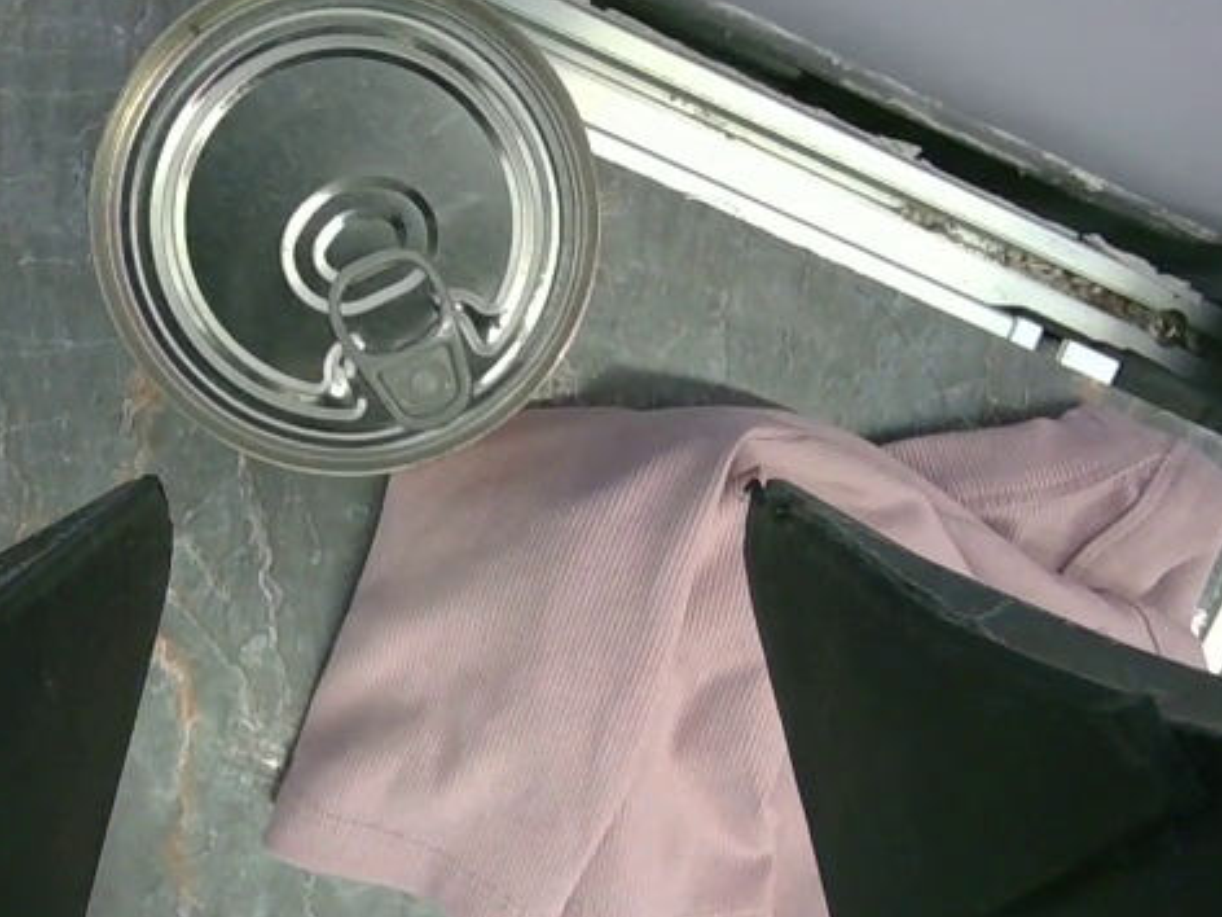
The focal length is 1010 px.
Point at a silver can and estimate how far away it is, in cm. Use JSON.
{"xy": [348, 192], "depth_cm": 17.2}
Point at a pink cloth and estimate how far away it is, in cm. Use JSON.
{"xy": [544, 749], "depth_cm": 24.7}
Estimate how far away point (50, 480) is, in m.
0.279
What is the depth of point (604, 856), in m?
0.257
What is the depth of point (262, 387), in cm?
17.4
